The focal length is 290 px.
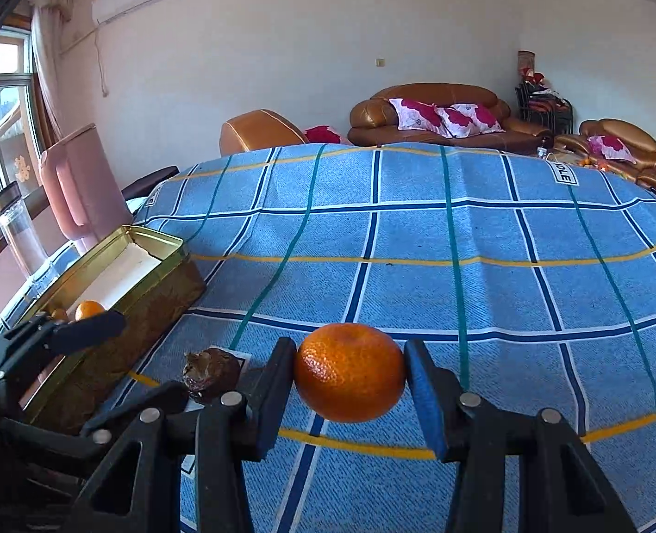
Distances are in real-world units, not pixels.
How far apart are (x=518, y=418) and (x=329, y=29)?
2.875m

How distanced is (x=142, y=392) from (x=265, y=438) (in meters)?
0.161

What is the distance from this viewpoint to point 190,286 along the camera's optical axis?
0.235 meters

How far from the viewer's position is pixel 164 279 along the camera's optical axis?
0.207 m

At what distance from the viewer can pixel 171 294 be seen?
21.5cm

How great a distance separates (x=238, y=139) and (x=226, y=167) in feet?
3.214

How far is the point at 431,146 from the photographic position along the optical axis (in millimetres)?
310

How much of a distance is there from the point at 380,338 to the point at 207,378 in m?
0.106

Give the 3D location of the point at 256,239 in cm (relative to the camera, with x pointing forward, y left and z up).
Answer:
(31.1, 8.0, 3.0)

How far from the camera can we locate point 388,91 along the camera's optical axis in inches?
90.30

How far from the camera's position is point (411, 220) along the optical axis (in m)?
0.277

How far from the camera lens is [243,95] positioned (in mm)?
2040

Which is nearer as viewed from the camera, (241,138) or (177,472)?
(177,472)

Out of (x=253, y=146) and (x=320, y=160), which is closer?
(x=320, y=160)

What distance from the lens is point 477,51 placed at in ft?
7.779

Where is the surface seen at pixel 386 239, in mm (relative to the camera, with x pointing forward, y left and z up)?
(266, -56, 25)

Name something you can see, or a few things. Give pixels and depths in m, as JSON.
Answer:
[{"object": "mandarin", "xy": [350, 371], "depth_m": 0.097}, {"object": "blue checked tablecloth", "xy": [438, 239], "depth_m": 0.252}]

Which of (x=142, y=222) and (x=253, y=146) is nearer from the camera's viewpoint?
(x=142, y=222)
